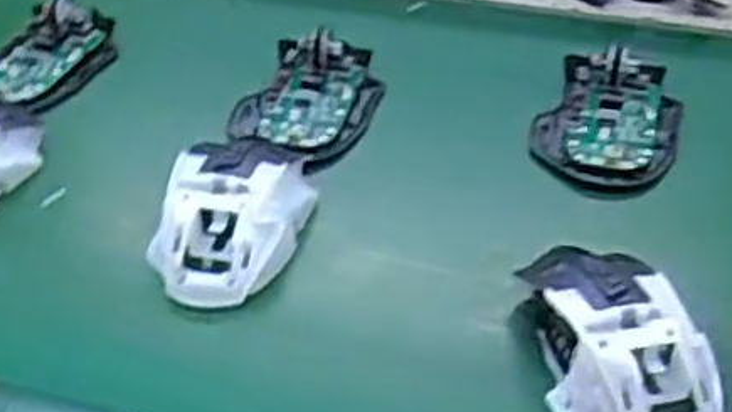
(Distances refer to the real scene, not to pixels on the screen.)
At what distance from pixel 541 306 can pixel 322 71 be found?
0.756 feet

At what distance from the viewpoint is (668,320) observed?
1.435 feet

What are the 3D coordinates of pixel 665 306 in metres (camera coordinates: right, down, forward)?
(0.121, 0.041, 0.444)

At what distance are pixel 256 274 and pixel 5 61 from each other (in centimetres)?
25.6

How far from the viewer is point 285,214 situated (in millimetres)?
516

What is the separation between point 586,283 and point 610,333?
0.03 meters

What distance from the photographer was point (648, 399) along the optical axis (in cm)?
42.8

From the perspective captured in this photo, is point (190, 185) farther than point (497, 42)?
No

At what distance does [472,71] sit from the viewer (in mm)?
657

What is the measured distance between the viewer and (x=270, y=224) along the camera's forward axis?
50.7 centimetres

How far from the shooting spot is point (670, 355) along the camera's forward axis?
430mm

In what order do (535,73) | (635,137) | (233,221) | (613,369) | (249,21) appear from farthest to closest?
(249,21)
(535,73)
(635,137)
(233,221)
(613,369)

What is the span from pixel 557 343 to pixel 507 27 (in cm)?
29.6

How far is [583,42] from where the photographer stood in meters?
0.67

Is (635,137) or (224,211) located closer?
(224,211)

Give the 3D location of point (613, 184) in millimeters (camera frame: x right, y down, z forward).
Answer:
(125, -11, 557)

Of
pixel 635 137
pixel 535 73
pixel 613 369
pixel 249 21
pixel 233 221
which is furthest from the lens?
pixel 249 21

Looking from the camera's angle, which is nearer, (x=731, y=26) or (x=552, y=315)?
(x=552, y=315)

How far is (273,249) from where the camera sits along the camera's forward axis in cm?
50.6

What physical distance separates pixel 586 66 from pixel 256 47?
21.6cm

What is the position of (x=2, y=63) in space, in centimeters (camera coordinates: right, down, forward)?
(-21.9, -8.6, 64.5)

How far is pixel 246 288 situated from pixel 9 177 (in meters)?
0.16

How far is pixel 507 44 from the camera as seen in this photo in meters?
0.67
